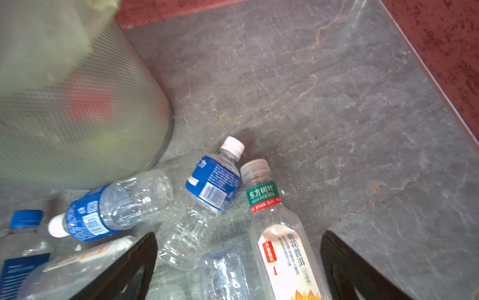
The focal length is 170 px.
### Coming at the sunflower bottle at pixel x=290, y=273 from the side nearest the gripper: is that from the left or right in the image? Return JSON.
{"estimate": "left"}

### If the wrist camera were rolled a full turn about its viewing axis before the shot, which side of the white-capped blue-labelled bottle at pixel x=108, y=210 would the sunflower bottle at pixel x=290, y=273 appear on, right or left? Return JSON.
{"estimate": "right"}

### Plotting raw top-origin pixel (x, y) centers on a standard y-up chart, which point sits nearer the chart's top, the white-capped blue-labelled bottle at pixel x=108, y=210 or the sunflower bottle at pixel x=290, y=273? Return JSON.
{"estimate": "the sunflower bottle"}

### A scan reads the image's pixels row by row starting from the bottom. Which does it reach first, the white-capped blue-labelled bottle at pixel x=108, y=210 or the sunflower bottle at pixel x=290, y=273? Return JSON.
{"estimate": "the sunflower bottle"}

